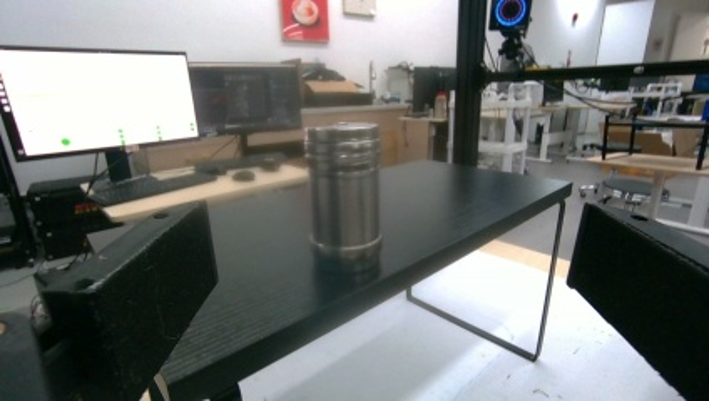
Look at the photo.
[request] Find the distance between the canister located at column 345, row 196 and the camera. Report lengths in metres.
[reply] 0.19 metres
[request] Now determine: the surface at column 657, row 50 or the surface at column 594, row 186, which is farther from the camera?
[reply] The surface at column 657, row 50
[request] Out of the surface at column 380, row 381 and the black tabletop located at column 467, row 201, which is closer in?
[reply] The black tabletop located at column 467, row 201
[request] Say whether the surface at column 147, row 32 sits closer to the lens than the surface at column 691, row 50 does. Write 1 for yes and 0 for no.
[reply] 1
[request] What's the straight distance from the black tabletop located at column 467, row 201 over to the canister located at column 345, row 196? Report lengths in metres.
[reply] 0.18 metres
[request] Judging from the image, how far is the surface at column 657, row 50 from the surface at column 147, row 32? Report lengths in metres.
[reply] 6.60 metres
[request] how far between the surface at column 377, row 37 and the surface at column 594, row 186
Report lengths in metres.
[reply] 2.46 metres
